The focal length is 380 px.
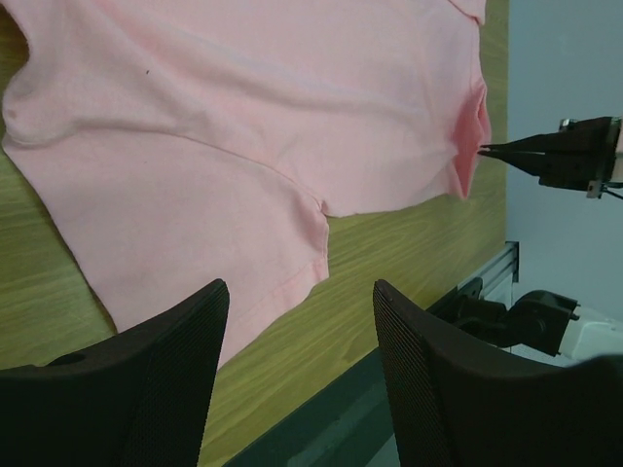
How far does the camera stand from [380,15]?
0.373 meters

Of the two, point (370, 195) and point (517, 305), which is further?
point (517, 305)

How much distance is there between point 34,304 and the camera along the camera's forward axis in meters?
0.180

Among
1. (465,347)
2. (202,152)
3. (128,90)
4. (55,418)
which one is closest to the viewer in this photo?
(55,418)

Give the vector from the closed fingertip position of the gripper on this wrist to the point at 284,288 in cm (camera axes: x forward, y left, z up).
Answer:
(15.2, 1.8, -2.3)

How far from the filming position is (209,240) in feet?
0.819

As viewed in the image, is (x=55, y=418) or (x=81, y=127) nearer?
(x=55, y=418)

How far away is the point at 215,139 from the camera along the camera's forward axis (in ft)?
0.810

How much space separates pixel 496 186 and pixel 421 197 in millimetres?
313

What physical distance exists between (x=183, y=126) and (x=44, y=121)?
0.072 metres

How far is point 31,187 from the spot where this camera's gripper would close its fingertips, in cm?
13.4

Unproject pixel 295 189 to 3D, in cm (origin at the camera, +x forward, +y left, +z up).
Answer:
(30.6, 1.5, 4.0)

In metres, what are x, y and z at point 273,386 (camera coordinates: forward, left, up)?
(0.305, 0.033, -0.119)

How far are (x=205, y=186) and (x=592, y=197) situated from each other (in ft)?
1.232

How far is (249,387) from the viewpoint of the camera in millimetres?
286

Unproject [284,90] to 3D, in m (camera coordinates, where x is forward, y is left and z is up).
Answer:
(0.287, 0.023, 0.112)

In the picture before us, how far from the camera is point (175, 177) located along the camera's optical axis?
0.749 feet

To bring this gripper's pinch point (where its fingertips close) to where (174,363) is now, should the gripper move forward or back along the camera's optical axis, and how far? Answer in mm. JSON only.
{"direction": "back", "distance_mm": 60}

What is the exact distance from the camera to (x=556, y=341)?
1.548 ft

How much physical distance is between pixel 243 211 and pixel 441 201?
34.2 centimetres

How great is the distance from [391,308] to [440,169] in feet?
1.461

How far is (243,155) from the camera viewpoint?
10.43 inches

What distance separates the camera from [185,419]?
98mm

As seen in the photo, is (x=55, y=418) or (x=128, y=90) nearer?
(x=55, y=418)

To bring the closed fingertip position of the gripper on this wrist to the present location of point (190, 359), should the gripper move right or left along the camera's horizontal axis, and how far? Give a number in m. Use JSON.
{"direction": "left", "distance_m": 0.027}

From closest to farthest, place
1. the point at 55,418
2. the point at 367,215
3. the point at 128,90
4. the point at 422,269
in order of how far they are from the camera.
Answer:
the point at 55,418, the point at 128,90, the point at 367,215, the point at 422,269

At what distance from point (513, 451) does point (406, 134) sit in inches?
16.54
